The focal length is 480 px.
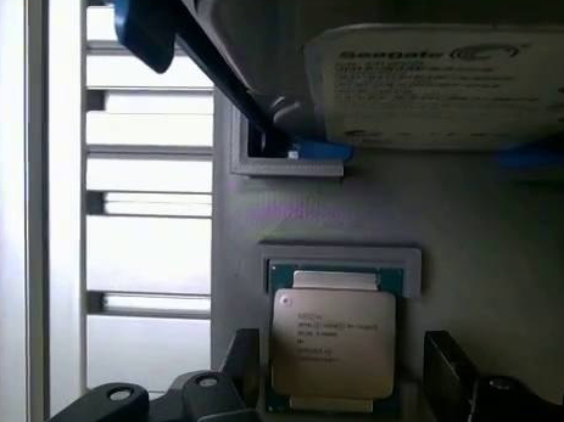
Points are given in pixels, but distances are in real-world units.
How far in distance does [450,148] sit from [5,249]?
170mm

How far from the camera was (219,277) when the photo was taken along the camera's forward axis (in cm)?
17.6

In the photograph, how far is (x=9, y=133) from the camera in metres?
0.185

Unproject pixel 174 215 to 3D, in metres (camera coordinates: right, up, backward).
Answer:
(-0.040, -0.002, -0.184)

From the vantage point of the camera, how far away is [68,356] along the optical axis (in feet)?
0.625

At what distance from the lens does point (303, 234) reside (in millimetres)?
172

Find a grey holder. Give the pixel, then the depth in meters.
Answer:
(341, 253), 0.161 meters

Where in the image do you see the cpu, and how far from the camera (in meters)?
(334, 343), 0.158 meters

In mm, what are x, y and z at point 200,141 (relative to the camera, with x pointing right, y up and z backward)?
(-30, 26, -181)

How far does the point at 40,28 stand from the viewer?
18.6 centimetres

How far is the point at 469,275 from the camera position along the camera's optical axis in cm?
16.8

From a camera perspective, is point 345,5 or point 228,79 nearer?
point 345,5

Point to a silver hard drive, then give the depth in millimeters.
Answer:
(498, 86), 73 millimeters

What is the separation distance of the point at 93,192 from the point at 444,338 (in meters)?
0.138

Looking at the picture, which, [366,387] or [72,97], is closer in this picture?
[366,387]

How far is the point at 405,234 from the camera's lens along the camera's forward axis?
0.169m

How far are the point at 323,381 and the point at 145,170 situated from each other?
0.330ft

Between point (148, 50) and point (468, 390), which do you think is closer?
point (148, 50)

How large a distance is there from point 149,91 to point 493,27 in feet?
0.506

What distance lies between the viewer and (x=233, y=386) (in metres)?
0.104
